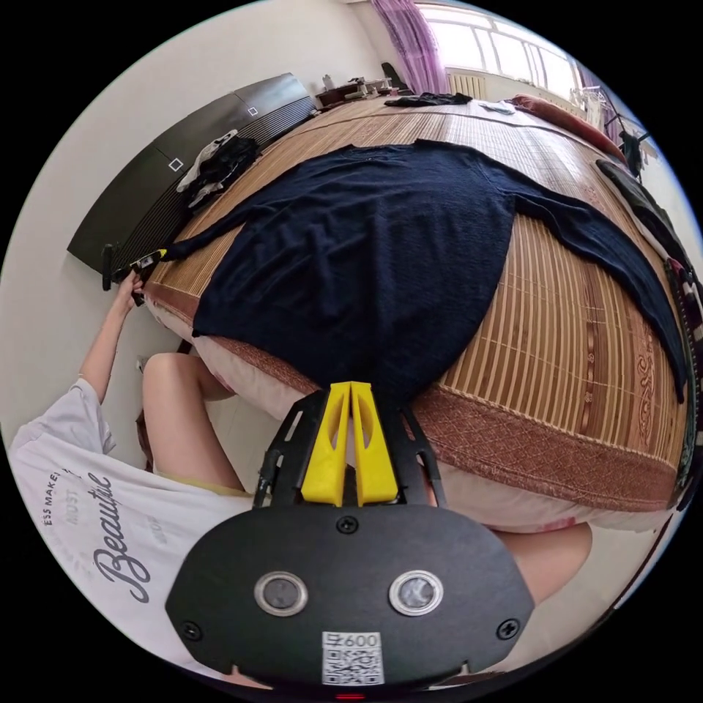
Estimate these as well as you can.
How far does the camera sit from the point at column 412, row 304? approx. 23.3 cm
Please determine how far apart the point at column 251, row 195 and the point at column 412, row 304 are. approx. 71.6 cm
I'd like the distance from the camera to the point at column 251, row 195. approx. 52.4 cm
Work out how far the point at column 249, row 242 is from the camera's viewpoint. approx. 38.9 cm
